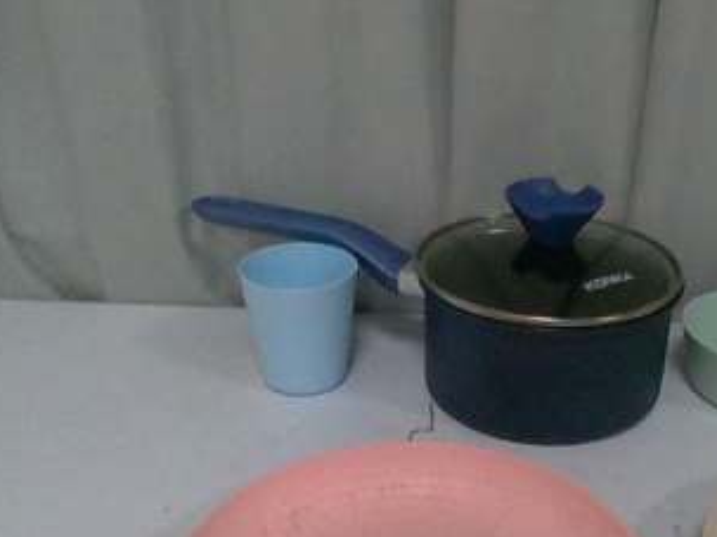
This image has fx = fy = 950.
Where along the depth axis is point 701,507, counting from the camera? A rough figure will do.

Depth: 51 cm.

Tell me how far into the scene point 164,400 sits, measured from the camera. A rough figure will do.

I'd say 64 cm.

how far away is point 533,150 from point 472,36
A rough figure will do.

About 9 cm apart.

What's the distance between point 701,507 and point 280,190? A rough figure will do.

Around 36 cm, point to point.

